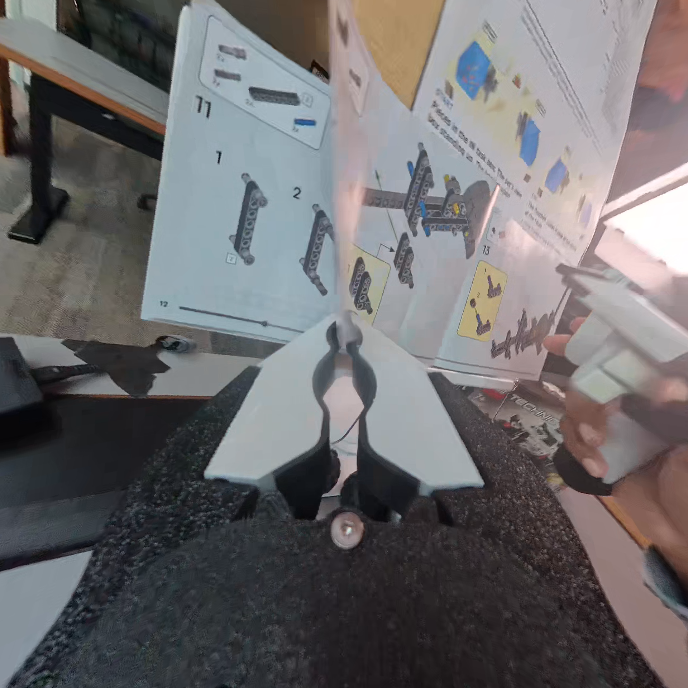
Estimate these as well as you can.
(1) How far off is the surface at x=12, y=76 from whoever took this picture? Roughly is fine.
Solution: 217 centimetres
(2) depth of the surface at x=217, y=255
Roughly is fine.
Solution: 12 centimetres
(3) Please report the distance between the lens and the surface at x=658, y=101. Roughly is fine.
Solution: 258 centimetres
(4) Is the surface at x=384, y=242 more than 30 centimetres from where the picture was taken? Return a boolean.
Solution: false
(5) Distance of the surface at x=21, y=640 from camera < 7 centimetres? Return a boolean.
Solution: false
